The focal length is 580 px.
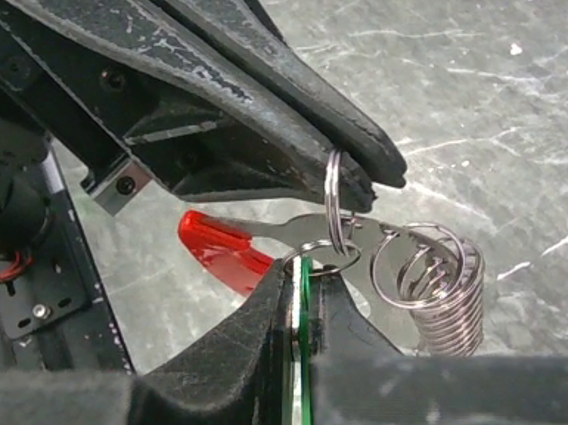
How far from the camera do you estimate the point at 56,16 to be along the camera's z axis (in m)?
0.130

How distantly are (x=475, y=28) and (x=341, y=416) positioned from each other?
0.581 meters

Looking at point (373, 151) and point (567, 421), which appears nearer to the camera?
point (567, 421)

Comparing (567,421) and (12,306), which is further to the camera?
(12,306)

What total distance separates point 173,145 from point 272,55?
5.1 cm

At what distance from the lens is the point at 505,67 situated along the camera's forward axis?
530 millimetres

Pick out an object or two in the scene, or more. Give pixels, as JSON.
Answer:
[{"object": "silvery coil", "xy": [446, 298]}, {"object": "red key", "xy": [220, 250]}, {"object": "green key", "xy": [304, 328]}]

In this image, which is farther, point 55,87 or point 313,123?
point 55,87

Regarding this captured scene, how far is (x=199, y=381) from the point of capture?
0.078m

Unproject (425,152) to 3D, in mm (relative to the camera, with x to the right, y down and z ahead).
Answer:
(126, -53, 507)

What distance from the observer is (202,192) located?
16.9 cm

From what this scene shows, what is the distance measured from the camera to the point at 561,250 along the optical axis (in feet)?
1.490

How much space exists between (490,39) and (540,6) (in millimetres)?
66

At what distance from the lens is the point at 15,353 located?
47.9 cm

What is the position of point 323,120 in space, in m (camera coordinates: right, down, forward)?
(0.009, -0.020, 0.126)

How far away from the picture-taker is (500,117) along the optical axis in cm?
51.0

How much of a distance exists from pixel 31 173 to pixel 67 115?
40.8 centimetres

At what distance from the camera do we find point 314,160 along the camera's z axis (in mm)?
122
